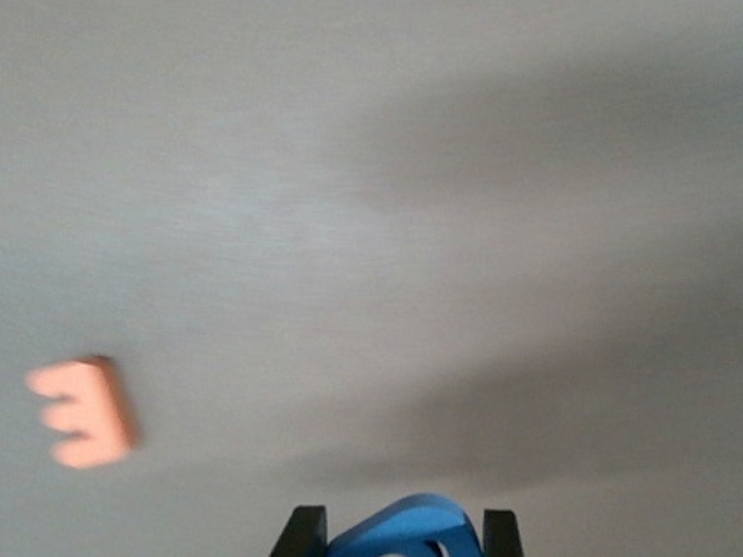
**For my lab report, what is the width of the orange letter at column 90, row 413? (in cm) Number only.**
2.7

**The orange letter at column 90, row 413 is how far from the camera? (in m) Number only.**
0.211

